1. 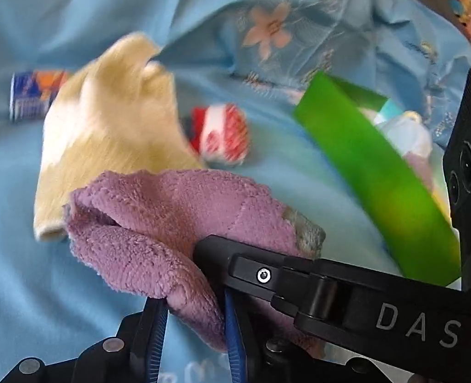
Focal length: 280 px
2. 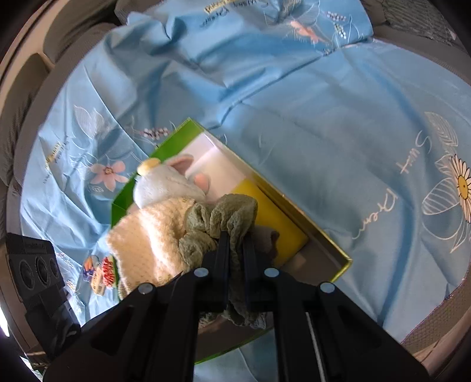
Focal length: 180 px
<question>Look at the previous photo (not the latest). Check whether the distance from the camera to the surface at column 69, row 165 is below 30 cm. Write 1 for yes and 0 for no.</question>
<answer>1</answer>
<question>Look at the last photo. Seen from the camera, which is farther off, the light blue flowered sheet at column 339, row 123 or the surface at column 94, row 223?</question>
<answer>surface at column 94, row 223</answer>
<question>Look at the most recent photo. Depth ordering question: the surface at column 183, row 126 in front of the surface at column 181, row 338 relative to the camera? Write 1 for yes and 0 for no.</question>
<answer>0</answer>
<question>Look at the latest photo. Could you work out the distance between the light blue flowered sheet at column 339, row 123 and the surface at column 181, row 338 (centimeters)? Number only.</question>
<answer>25.7</answer>
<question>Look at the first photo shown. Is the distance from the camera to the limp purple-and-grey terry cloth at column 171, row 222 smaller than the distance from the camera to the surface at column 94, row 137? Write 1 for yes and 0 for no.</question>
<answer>1</answer>
